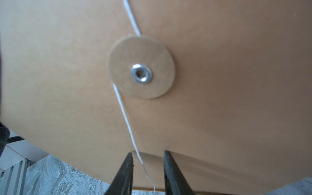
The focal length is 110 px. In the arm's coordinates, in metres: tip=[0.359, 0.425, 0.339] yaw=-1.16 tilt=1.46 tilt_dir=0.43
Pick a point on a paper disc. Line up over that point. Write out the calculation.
Paper disc: pixel (142, 67)
Where the gripper would land: (150, 158)
Gap right in the image ~ 0.007 m (measured in the arm's xy plane; from this camera angle, the point appears left of the landing spot)
Gap up in the image ~ -0.002 m
Image right, in the arm's axes = (cos(yaw), sin(yaw)) = (cos(-1.16), sin(-1.16)) = (0.399, -0.917)
Image up, in the arm's axes = (-sin(yaw), cos(yaw)) = (0.917, 0.399)
Move = gap right * image right + gap up * image up = 0.007 * (0.399, -0.917) + (-0.002) * (0.917, 0.399) = (0.001, -0.007) m
Target = tip + move = (0.359, 0.425) + (0.001, -0.007) = (0.360, 0.418) m
Length of the move = sqrt(0.001**2 + (-0.007)**2) = 0.007 m
Already lined up (within 0.02 m)? 0.007 < 0.02, so yes
